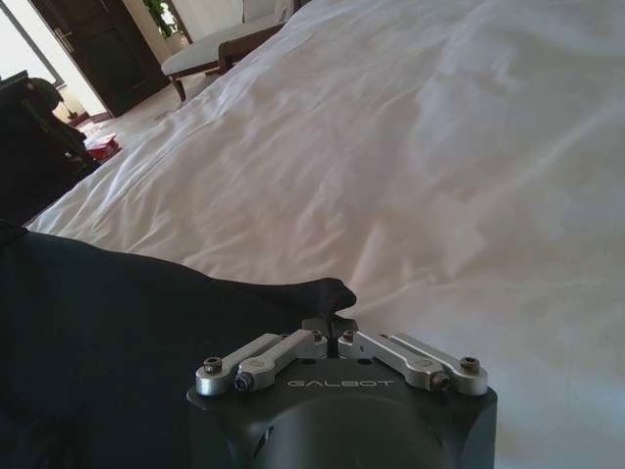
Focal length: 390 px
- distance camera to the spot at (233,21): 150 inches
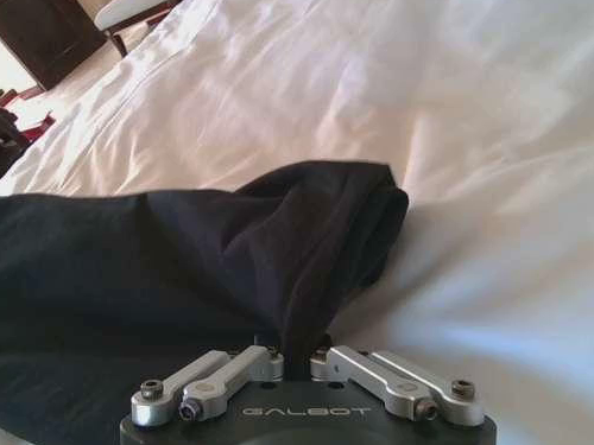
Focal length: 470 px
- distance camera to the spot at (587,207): 8 inches
